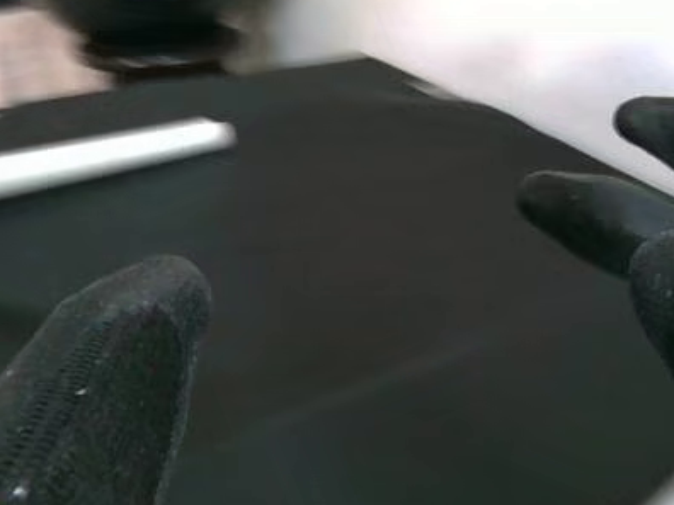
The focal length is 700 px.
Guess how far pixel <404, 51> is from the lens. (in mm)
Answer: It's roughly 891 millimeters from the lens.
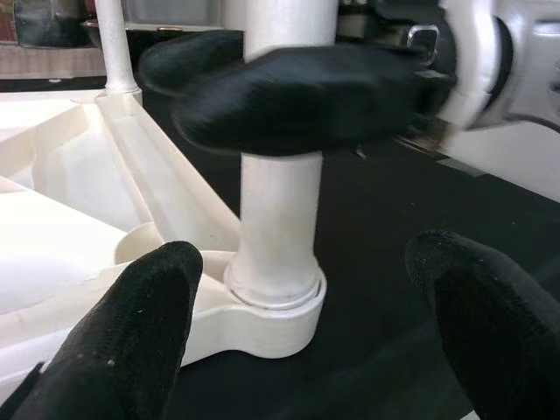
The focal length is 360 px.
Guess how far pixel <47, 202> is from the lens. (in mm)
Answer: It's roughly 270 millimeters from the lens.
